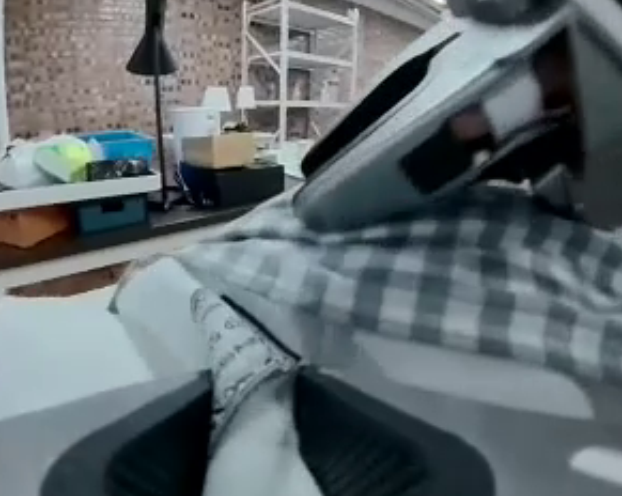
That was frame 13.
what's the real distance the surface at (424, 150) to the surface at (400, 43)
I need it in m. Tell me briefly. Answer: About 5.25 m.
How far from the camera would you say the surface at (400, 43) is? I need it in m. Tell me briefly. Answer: About 4.26 m from the camera.
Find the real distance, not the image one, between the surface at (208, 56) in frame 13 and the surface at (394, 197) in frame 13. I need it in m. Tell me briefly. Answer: Estimated: 3.13 m.
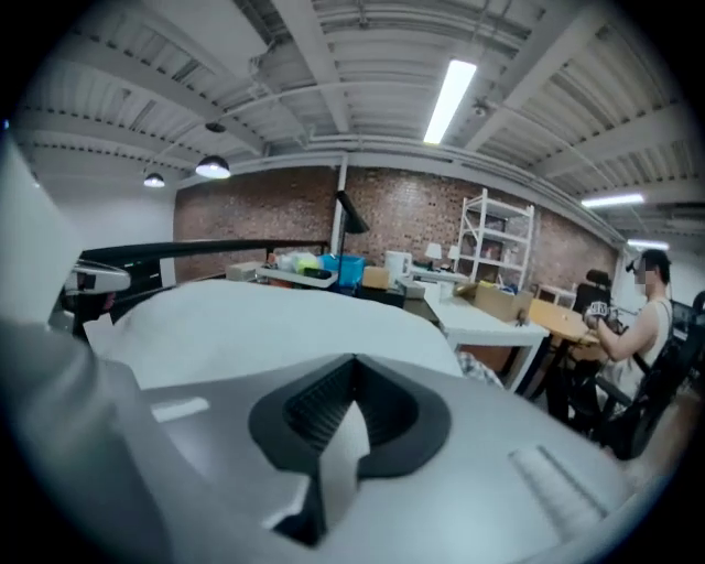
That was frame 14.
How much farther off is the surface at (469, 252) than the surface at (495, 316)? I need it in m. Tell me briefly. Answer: 1.85 m behind.
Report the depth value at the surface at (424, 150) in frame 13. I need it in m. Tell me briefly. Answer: Close to 0.12 m.
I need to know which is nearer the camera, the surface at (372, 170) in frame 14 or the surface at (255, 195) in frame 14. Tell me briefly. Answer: The surface at (372, 170) in frame 14, I think.
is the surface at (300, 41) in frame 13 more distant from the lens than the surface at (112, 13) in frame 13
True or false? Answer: True.
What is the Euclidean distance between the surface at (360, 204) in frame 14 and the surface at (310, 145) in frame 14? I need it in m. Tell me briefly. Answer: Looks like 1.34 m.
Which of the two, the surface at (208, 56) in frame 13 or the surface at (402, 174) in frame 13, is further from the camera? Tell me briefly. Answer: I think the surface at (208, 56) in frame 13.
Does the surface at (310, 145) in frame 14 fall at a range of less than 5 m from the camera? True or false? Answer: True.
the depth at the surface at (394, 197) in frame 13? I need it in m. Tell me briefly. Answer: About 0.13 m.
